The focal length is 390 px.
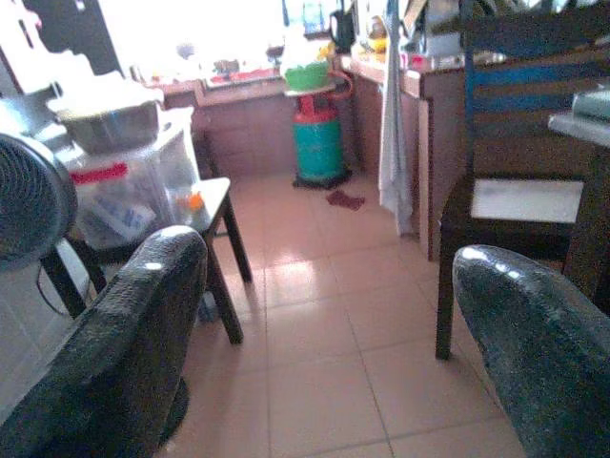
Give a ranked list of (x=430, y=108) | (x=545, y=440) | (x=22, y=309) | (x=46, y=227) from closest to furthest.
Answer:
(x=545, y=440) < (x=46, y=227) < (x=22, y=309) < (x=430, y=108)

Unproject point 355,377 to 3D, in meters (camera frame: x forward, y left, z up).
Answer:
(1.045, -0.125, -0.400)

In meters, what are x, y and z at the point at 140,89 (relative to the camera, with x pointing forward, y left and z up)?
(1.000, 0.433, 0.358)

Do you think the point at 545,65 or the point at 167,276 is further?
the point at 545,65

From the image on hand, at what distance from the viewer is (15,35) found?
3.553ft

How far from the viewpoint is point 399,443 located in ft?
2.881

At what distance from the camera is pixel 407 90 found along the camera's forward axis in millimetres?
1260

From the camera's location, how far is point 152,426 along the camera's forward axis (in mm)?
71

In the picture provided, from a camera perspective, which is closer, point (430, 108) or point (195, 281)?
point (195, 281)

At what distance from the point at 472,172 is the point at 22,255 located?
1.072 m

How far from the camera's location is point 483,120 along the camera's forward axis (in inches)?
42.57

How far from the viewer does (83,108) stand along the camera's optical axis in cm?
91.0

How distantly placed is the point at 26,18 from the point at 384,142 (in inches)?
48.01

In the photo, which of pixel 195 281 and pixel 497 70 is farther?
pixel 497 70

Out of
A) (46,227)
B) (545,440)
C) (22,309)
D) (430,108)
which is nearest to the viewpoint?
(545,440)

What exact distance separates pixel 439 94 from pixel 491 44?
0.191 metres

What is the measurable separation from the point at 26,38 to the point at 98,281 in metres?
0.743

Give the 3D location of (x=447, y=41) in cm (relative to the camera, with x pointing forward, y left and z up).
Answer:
(113.3, -40.6, 54.5)

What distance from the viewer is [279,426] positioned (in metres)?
0.947

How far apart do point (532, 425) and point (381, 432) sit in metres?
0.950

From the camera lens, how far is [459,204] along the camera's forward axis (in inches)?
36.86

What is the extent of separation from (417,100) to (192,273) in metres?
1.284

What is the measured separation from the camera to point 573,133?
1.664 feet
